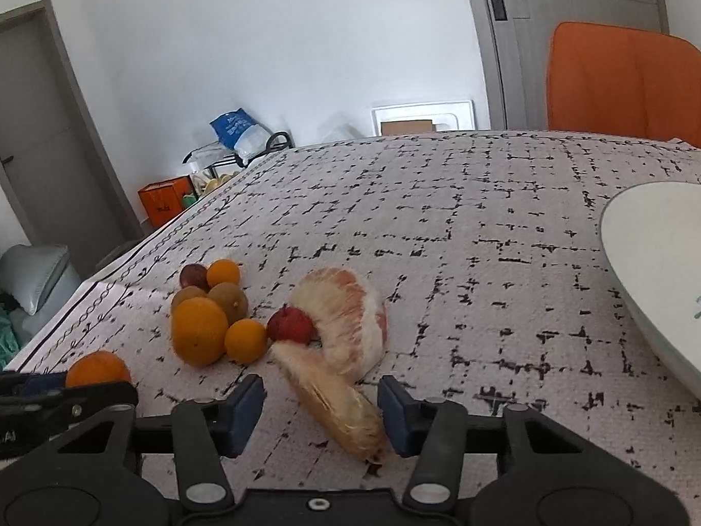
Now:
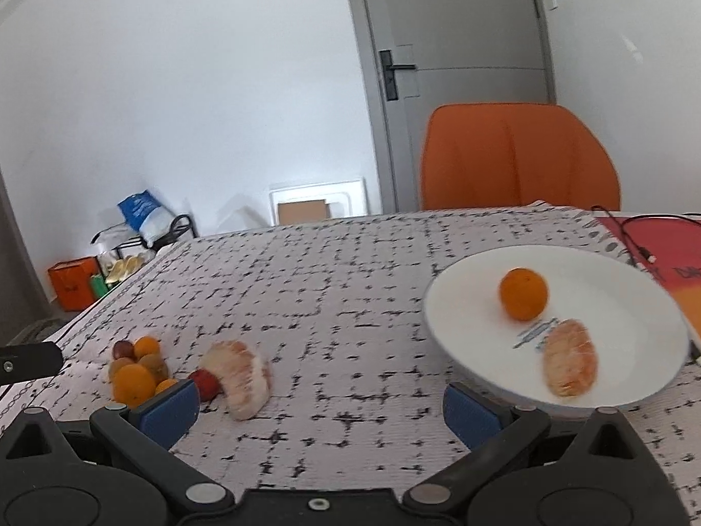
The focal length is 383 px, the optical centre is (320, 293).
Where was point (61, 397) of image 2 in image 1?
[114, 334]
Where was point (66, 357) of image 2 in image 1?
[128, 284]
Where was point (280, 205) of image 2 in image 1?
[384, 124]
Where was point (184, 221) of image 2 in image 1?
[282, 138]
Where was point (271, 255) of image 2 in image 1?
[383, 165]
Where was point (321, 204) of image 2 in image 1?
[428, 124]
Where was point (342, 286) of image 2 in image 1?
[477, 206]
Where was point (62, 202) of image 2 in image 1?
[151, 124]
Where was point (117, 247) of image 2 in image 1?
[210, 166]
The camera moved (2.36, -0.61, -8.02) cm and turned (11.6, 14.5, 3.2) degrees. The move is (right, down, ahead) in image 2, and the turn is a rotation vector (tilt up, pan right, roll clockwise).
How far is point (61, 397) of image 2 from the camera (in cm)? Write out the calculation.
In image 1: (114, 334)
Lens distortion: too large to triangulate
Depth by eye ~ 28.9 cm
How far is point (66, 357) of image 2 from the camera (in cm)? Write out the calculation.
In image 1: (128, 284)
Lens distortion: too large to triangulate
Depth by eye ~ 34.8 cm
